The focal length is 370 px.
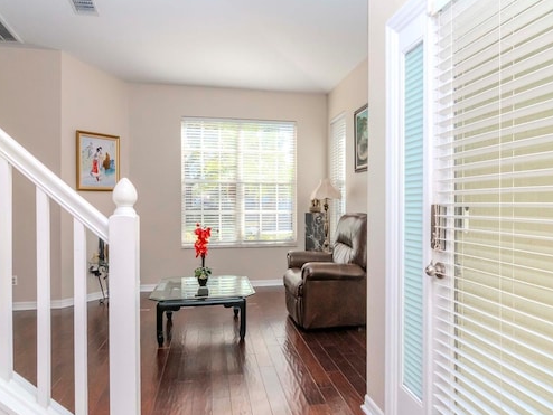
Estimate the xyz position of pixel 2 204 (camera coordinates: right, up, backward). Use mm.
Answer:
(-922, 12, -1238)

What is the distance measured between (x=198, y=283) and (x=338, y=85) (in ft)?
10.4

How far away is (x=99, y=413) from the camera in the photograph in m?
2.05

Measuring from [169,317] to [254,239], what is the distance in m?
2.04

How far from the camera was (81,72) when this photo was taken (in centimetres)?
421

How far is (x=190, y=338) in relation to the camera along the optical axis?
322 centimetres

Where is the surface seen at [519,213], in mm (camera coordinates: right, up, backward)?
(762, -17, -1151)

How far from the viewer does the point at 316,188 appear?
5127 mm

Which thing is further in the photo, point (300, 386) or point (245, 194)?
point (245, 194)

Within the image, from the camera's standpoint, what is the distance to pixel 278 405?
83.9 inches

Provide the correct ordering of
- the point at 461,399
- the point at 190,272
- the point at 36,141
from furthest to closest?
the point at 190,272 > the point at 36,141 > the point at 461,399

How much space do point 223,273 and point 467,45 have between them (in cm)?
438

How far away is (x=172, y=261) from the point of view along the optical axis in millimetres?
5053

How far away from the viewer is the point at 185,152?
16.7 feet

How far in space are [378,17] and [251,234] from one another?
3.72 m

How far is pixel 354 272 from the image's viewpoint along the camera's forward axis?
133 inches

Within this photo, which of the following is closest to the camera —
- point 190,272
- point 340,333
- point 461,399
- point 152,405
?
point 461,399

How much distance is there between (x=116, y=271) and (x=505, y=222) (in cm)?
133

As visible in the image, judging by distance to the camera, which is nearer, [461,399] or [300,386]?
[461,399]

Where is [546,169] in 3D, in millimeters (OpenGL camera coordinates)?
(739, 104, -1004)

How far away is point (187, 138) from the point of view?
510 cm

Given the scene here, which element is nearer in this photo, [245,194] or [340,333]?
[340,333]

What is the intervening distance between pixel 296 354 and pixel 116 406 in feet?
5.97
